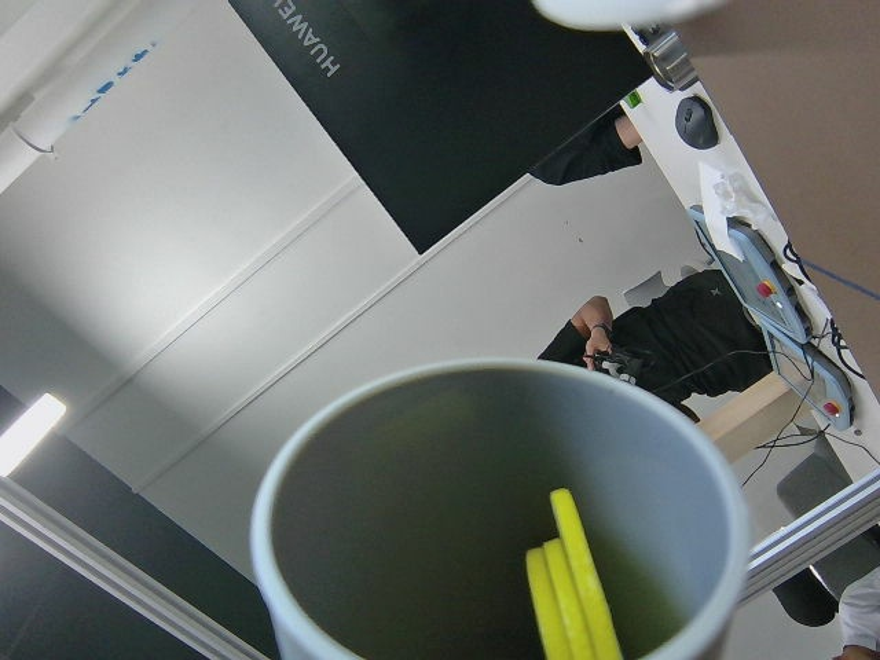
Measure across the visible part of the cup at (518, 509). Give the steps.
Physical size ≈ 8.0 cm
Edge pixels: (253, 509), (745, 509)
Size in pixels = 745 - 253 = 492 px
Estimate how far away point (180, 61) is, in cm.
236.0
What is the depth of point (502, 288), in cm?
274.9
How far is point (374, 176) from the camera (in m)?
0.705
